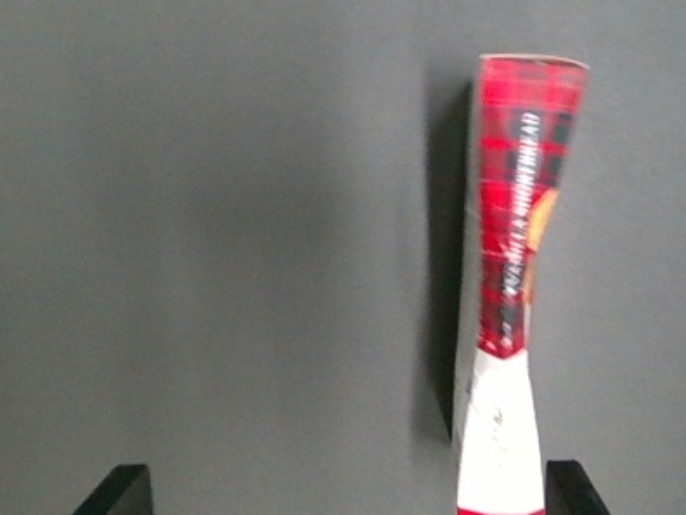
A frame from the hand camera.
What distance is there between point [629, 141] and the red cookie box at [506, 300], in centimeters?
=> 15.1
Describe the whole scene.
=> A slim box with a red plaid section and a white section lies toward the right side of a plain grey surface, casting a dark shadow to its left. Two black gripper fingers poke in at the bottom edge, one on the left and one on the right beside the box. The rest of the surface is empty.
What's the depth to point [359, 132], in centimeters?
=> 37.8
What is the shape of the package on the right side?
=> Long, narrow box
Which is farther out, the red cookie box at [506, 300] or point [281, 264]?
=> point [281, 264]
What's the depth of point [45, 0] in this frame, in centimeters?
=> 38.5
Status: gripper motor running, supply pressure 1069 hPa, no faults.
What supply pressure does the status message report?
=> The reported supply pressure is 1069 hPa.
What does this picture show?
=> A long, narrow box with red plaid and white packaging stands out against a plain grey surface, with dark gripper fingers at the bottom edge.
